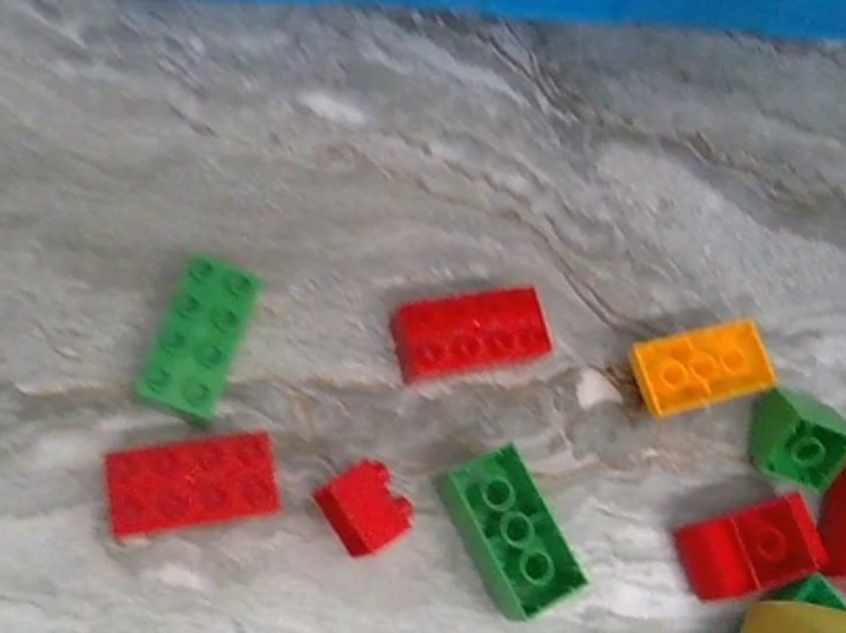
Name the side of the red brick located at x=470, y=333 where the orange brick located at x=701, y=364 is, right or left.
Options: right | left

right

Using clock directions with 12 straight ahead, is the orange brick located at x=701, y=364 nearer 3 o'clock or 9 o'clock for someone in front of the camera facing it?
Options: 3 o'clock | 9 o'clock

9 o'clock

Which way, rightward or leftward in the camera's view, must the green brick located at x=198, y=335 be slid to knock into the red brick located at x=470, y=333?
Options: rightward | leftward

rightward

